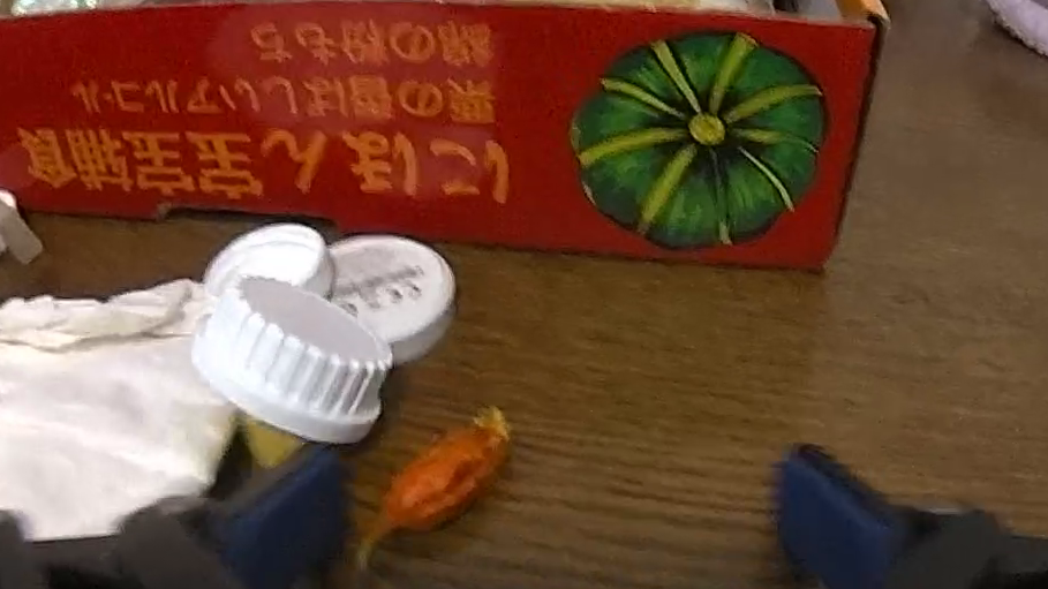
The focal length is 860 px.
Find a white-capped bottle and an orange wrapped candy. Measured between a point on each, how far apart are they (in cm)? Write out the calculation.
White-capped bottle: pixel (291, 363), depth ≈ 15.2 cm
Orange wrapped candy: pixel (440, 478), depth ≈ 15.3 cm
Gap across the image ≈ 3.5 cm
Depth gap = 15.3 − 15.2 = 0.1 cm
Distance = √(gap across the image² + depth gap²) = √(3.5² + 0.1²) = 3.5 cm
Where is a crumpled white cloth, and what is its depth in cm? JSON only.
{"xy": [31, 421], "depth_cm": 14.1}
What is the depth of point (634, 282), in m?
0.215
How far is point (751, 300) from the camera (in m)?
0.210
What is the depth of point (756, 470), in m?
0.169
